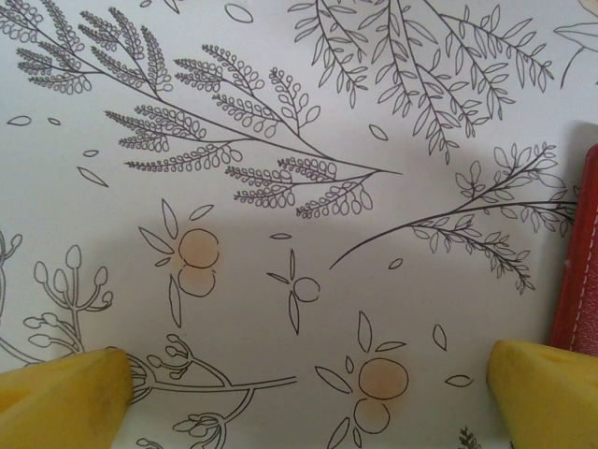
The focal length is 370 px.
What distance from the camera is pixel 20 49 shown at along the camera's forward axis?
0.094 metres

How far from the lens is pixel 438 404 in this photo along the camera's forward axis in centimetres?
9.3

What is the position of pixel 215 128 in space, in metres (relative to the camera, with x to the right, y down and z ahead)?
(-0.022, -0.025, 0.094)

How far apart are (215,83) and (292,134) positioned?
0.079 feet

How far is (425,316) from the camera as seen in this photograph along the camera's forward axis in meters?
0.093

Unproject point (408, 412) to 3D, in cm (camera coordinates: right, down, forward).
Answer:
(2.8, 4.8, 9.3)

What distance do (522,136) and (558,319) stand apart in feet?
0.155

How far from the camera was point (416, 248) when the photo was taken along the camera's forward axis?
0.094m

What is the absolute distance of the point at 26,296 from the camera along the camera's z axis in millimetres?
94

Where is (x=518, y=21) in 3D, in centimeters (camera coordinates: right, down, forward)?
(5.6, -5.3, 9.3)

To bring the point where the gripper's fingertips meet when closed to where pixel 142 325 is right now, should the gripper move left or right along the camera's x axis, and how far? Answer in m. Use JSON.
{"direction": "left", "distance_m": 0.043}

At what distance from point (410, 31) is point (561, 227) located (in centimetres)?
6.4

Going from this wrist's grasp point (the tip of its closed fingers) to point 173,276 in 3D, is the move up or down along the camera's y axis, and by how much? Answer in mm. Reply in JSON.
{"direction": "up", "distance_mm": 21}

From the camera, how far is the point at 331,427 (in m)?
0.094

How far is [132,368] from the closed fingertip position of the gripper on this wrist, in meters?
0.046

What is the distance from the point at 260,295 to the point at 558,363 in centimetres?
6.7

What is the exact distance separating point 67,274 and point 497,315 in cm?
11.2

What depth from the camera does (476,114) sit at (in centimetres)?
9.3

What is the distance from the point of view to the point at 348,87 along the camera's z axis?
9.4cm

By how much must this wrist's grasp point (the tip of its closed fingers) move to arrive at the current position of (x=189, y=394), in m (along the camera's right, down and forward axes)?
(-0.031, 0.009, 0.000)

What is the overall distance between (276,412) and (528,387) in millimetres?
59

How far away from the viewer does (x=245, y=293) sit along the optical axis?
0.307 feet
